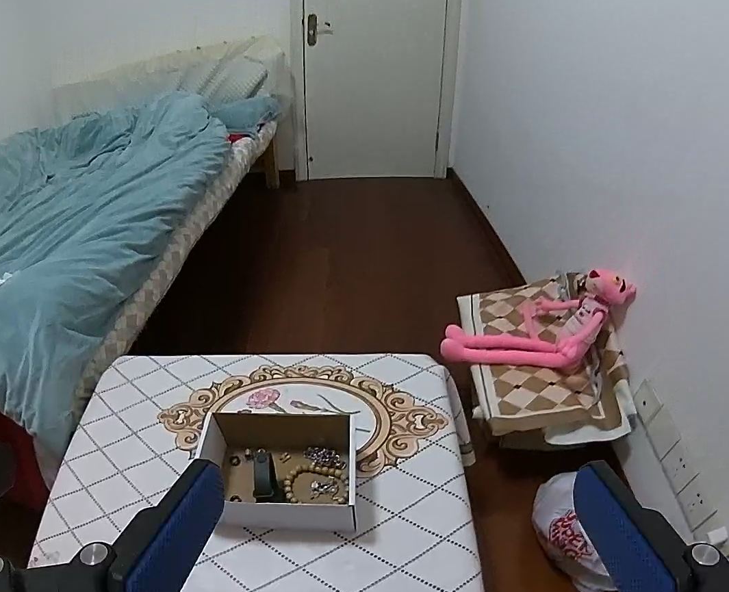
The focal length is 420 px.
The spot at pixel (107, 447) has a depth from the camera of 50.4 cm.
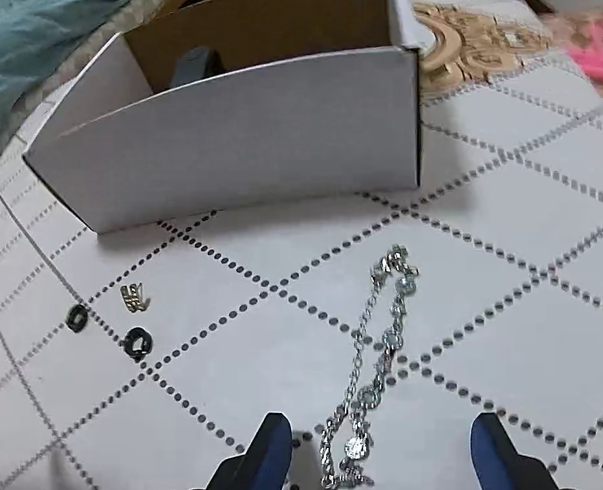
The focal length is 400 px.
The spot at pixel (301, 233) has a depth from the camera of 17.3 cm.
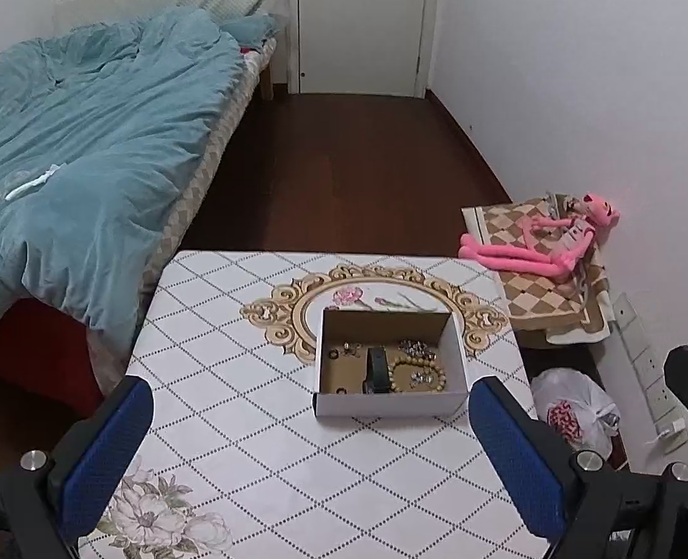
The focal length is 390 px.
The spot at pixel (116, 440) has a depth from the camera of 8.2 cm.
